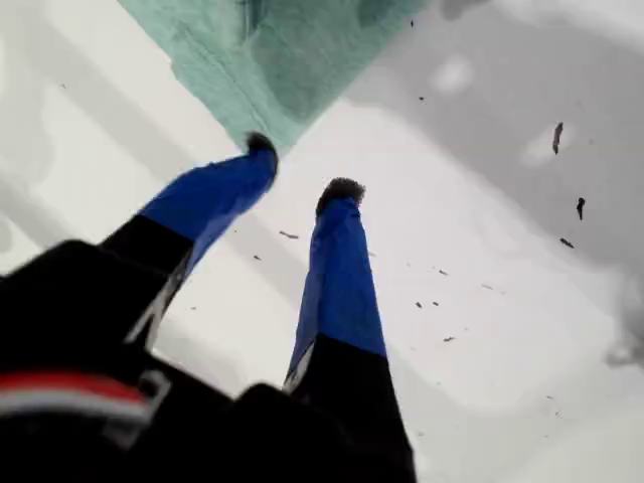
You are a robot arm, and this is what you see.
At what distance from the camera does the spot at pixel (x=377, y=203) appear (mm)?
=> Close to 227 mm.
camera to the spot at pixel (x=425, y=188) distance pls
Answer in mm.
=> Roughly 213 mm from the viewpoint.
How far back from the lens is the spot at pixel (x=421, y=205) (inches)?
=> The spot at pixel (x=421, y=205) sits about 8.6 in away.
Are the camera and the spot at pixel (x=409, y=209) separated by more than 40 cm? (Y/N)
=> N.
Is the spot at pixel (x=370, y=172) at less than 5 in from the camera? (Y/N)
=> N.
